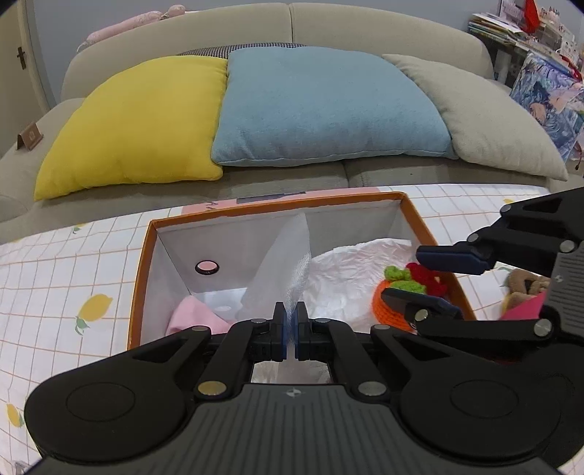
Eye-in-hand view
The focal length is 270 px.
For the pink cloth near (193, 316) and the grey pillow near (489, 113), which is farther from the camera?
The grey pillow, by depth.
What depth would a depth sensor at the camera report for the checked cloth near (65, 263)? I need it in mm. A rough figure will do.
Looks like 298 mm.
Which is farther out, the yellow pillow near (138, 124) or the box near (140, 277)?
The yellow pillow is further away.
